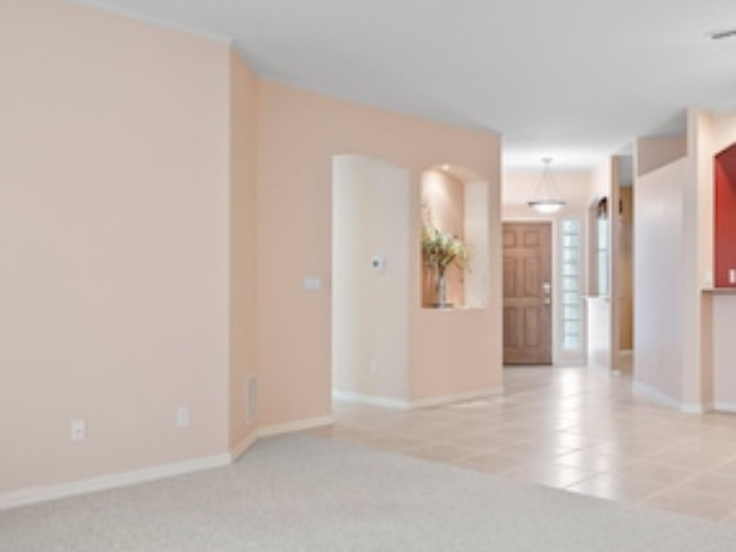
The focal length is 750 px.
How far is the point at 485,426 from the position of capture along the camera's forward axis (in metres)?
6.02

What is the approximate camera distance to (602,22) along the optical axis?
4.40m

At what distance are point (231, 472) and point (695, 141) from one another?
15.1 feet

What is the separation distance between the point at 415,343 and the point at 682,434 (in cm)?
265

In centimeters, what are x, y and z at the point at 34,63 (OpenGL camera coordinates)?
(-167, 108, -431)

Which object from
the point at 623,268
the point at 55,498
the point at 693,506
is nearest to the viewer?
the point at 693,506

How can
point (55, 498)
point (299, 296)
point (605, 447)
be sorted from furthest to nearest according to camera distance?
1. point (299, 296)
2. point (605, 447)
3. point (55, 498)

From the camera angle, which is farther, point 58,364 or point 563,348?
point 563,348

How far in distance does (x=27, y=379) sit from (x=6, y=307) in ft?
1.27

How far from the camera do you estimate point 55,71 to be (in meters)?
4.38

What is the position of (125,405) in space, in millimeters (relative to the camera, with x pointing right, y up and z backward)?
(-1348, -760, -4557)

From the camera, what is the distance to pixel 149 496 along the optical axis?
4.23m

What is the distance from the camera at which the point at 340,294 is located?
25.7 ft

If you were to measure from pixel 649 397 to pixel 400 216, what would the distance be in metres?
3.09

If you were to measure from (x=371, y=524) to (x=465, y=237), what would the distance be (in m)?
5.01

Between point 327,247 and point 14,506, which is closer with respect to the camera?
point 14,506

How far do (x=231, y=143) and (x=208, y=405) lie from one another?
5.49ft

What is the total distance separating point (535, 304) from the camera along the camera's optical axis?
10.6 m

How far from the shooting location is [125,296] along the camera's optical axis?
4.58 metres

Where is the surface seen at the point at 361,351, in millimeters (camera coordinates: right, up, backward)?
(-19, -770, -7614)

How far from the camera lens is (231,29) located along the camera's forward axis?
4.88m

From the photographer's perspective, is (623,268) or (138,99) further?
(623,268)

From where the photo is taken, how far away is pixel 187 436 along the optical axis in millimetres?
4801
